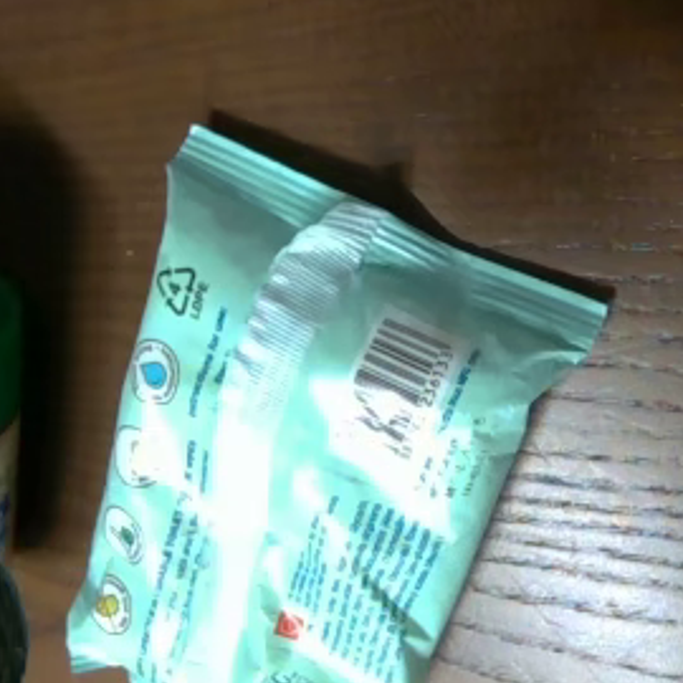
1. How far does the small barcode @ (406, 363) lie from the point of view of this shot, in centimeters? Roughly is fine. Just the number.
14
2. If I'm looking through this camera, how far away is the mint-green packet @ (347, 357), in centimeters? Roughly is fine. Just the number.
14
